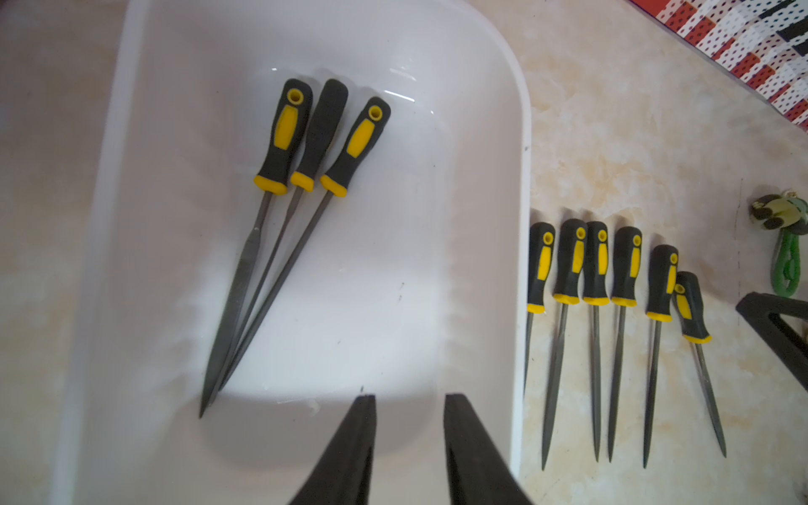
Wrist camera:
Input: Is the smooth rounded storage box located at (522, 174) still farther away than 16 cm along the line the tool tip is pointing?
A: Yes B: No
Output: B
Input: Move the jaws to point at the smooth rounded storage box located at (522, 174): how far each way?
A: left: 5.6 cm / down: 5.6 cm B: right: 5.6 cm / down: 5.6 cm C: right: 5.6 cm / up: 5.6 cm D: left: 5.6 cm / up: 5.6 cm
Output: C
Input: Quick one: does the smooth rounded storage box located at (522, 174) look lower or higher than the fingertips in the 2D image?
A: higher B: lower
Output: A
